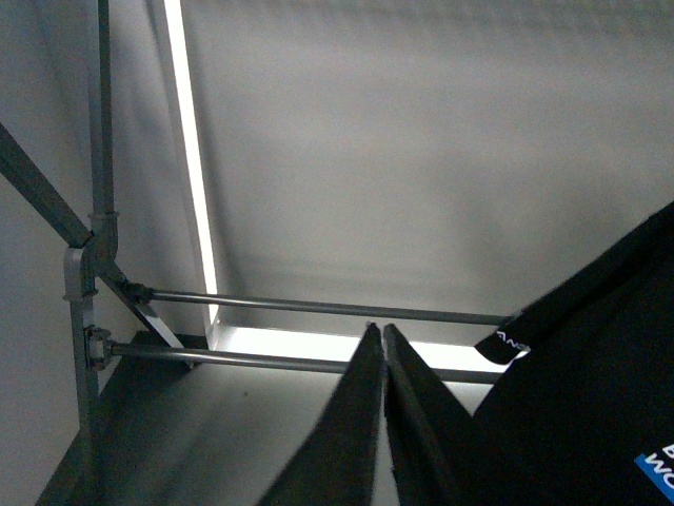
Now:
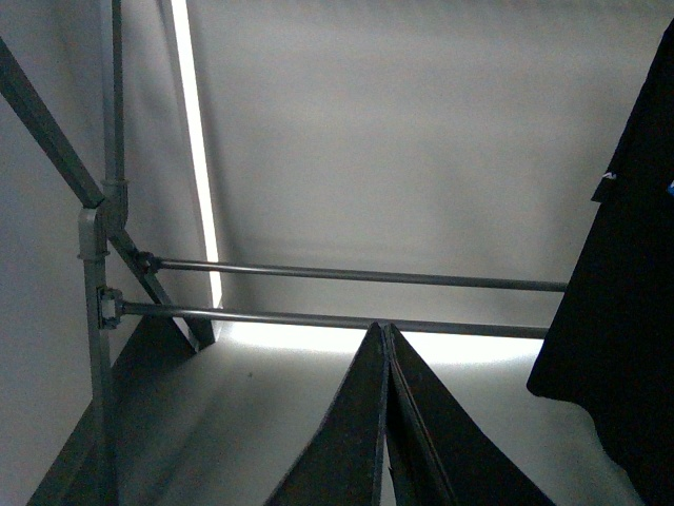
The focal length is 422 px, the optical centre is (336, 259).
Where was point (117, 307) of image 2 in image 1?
[105, 348]
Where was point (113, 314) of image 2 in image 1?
[101, 355]
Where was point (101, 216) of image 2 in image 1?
[88, 256]
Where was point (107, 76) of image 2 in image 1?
[94, 105]
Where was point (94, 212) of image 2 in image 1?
[80, 252]
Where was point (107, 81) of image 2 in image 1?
[94, 110]
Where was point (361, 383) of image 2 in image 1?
on the gripper
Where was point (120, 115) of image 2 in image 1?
[108, 145]
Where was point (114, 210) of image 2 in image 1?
[102, 246]
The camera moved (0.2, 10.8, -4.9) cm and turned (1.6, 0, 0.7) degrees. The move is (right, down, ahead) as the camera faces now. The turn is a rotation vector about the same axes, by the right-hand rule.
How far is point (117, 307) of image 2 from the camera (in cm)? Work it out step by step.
Same point in image 1: (105, 348)
Lens distortion: small
With the camera's turn undone = (105, 348) rotated by (-1.6, 0, -0.7) degrees = (105, 363)
Disparity in y = 363 - 307 = 56 px
Pixels from centre = 363 - 259 = 104 px
Depth = (focal length · move down - pixels from centre · move ahead) / disparity = (422 · 10.8 - 104 · (-4.9)) / 56 = (4557.6 - (-509.6)) / 56 = 5067.2 / 56 = 90.5 cm
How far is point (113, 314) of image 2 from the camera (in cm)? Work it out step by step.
Same point in image 1: (101, 355)
Lens distortion: small
With the camera's turn undone = (101, 355) rotated by (-1.6, 0, -0.7) degrees = (101, 370)
Disparity in y = 370 - 314 = 56 px
Pixels from centre = 370 - 259 = 111 px
Depth = (focal length · move down - pixels from centre · move ahead) / disparity = (422 · 10.8 - 111 · (-4.9)) / 56 = (4557.6 - (-543.9)) / 56 = 5101.5 / 56 = 91.1 cm
